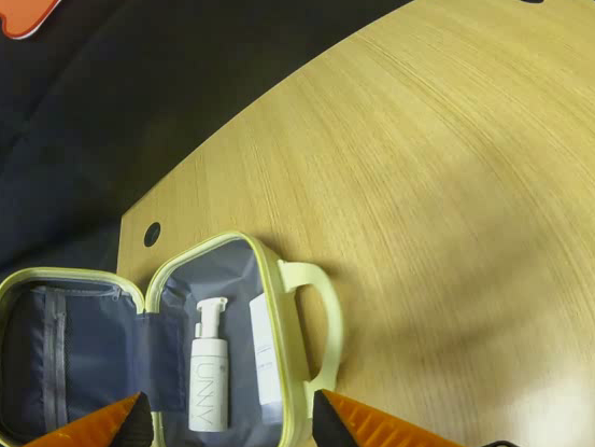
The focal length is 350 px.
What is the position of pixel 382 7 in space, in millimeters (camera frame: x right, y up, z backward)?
(161, 391, -444)

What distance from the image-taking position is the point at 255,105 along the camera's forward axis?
58.1 centimetres

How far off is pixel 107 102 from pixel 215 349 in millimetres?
426

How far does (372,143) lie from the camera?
408mm

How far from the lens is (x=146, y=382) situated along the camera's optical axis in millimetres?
345

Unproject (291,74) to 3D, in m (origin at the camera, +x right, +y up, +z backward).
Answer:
(0.002, 0.294, -0.557)

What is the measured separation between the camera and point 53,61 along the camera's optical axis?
33.2 centimetres

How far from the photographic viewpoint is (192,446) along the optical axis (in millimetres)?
316

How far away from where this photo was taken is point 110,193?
605 millimetres

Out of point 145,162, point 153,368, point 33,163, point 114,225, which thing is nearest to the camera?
point 153,368

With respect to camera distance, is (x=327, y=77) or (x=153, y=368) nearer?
(x=153, y=368)

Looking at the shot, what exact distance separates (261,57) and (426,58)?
9.53 inches

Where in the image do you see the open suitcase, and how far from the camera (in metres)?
(166,349), 0.388 metres

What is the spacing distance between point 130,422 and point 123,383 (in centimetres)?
34.4

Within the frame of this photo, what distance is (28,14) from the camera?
0.252m

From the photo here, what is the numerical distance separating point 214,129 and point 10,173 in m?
0.384

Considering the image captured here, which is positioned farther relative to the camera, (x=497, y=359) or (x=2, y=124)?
(x=2, y=124)

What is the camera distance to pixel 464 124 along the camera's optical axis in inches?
13.49
